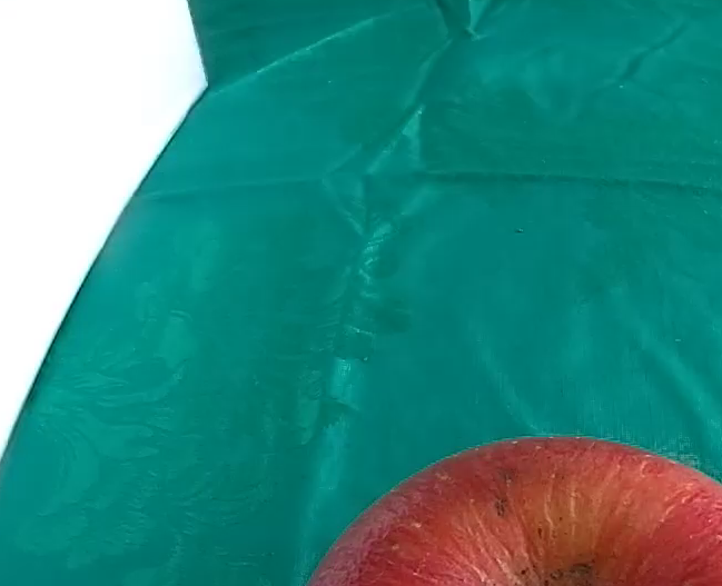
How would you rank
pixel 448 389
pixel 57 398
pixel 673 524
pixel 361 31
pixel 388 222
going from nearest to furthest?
pixel 673 524
pixel 448 389
pixel 57 398
pixel 388 222
pixel 361 31

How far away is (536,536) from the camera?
2.63 inches

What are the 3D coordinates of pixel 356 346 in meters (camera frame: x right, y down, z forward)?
(-0.001, 0.012, 0.161)

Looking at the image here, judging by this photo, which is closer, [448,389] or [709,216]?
[448,389]

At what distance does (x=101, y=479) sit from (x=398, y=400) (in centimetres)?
7.1

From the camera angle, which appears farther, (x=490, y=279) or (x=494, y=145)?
(x=494, y=145)

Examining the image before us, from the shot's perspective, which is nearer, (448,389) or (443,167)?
(448,389)

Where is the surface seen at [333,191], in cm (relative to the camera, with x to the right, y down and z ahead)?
(-0.9, -3.1, 21.3)

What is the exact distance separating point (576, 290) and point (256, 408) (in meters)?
0.082

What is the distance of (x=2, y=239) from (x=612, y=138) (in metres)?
0.187

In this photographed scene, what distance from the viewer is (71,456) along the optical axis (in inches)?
6.01

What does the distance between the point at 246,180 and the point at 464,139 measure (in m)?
0.073

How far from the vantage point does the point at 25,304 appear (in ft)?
0.574

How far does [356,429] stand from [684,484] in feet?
0.276

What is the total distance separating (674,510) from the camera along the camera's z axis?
0.065 meters

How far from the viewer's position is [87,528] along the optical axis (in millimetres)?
137

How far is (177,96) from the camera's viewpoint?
0.891 feet

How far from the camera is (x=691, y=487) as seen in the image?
2.66 inches

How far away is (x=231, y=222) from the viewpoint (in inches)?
8.26

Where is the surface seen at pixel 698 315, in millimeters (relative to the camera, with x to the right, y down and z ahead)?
(80, 3, 151)

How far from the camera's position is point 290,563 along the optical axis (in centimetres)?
12.2

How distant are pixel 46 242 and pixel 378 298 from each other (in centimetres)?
9.9

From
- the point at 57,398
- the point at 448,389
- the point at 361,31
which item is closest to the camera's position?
the point at 448,389
